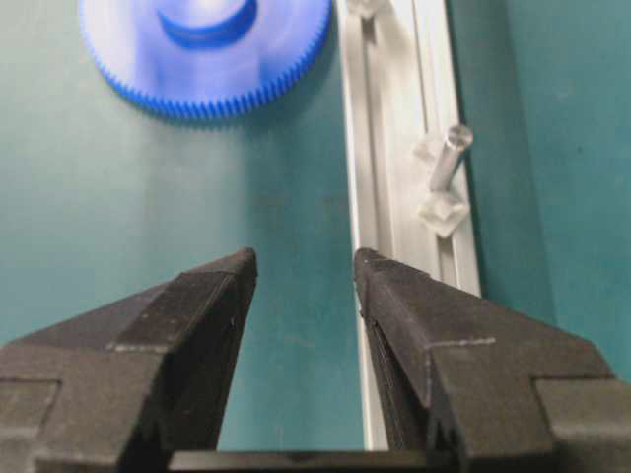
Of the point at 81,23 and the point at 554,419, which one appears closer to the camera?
the point at 554,419

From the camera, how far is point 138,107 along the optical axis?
371 millimetres

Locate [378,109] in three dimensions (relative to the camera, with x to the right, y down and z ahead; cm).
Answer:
(3.7, -7.5, 35.2)

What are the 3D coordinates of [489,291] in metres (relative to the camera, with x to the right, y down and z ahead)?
(0.093, 0.024, 0.335)

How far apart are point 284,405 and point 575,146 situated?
0.216 metres

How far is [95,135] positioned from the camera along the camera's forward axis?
0.367 meters

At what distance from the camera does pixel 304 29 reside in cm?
37.9

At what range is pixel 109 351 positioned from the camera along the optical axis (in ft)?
0.275

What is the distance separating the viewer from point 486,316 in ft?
0.317

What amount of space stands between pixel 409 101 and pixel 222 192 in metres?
0.114

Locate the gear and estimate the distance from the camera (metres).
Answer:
[202, 54], 0.377 metres

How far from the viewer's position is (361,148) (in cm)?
34.4

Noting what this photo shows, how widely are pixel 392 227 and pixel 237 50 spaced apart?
0.143 meters

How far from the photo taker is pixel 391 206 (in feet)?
1.098

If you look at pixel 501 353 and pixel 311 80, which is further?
pixel 311 80

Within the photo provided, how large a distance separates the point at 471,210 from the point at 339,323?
3.79 inches

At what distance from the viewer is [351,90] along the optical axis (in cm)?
35.4

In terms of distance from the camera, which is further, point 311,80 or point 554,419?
point 311,80
